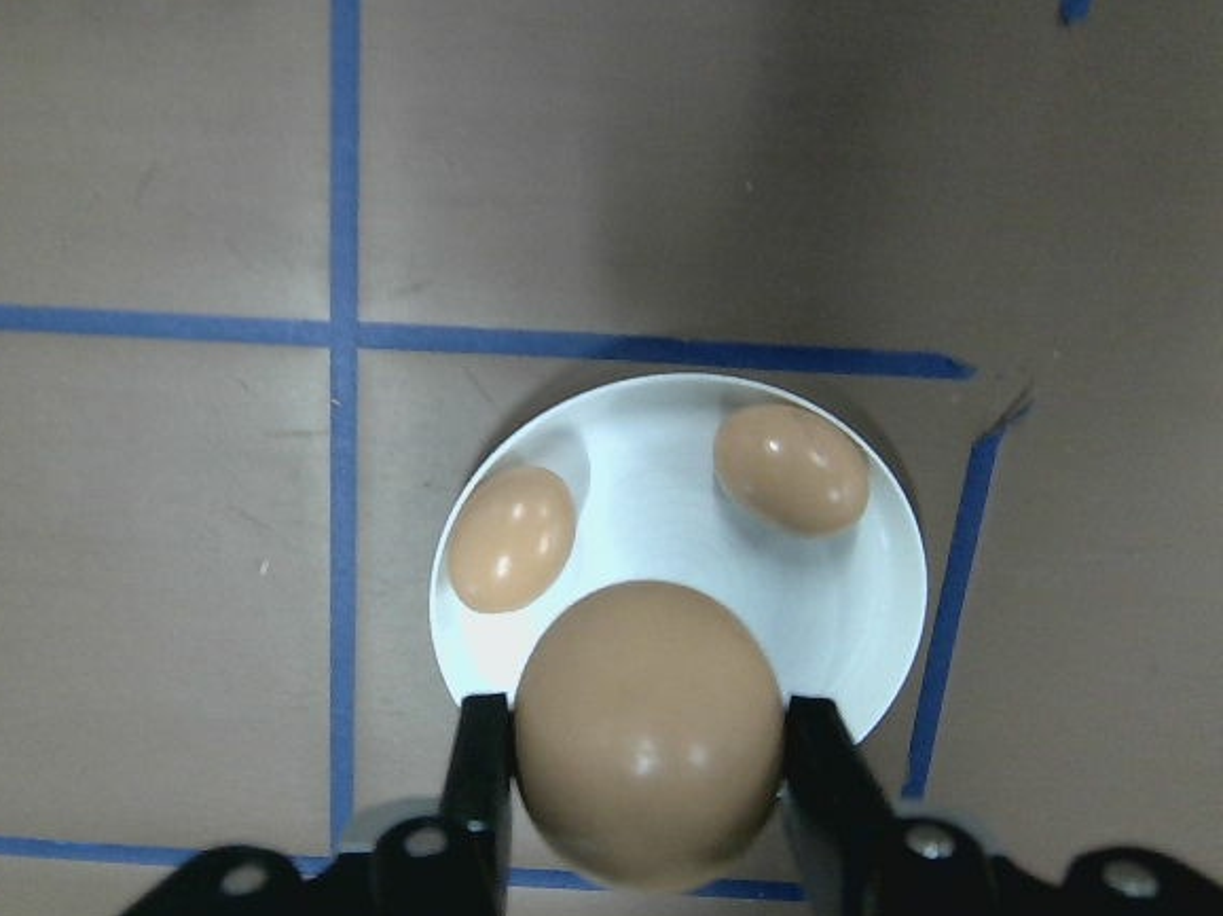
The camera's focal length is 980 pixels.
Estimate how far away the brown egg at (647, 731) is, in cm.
14.5
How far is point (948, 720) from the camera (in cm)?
36.9
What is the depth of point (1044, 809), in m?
0.381
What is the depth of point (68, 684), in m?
0.370
